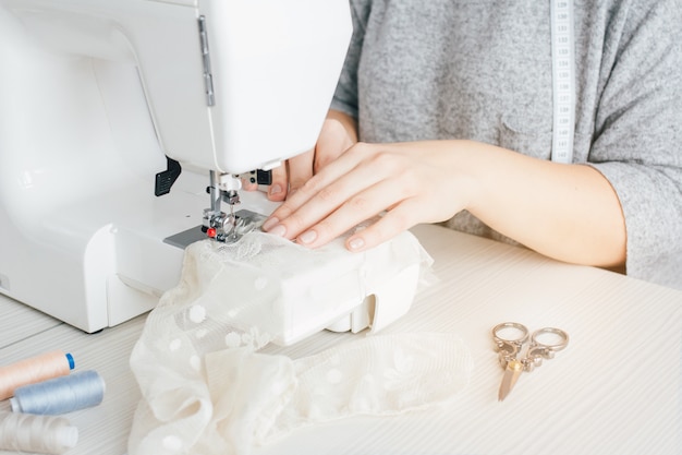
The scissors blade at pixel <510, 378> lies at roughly 88.0 centimetres from the camera.
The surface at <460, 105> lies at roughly 124.0 centimetres from the camera.
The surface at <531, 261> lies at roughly 109.0 centimetres from the camera.
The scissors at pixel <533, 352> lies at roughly 92.1 centimetres from the camera.
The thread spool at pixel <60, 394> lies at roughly 84.9 centimetres from the camera.
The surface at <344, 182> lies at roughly 97.3 centimetres from the camera.
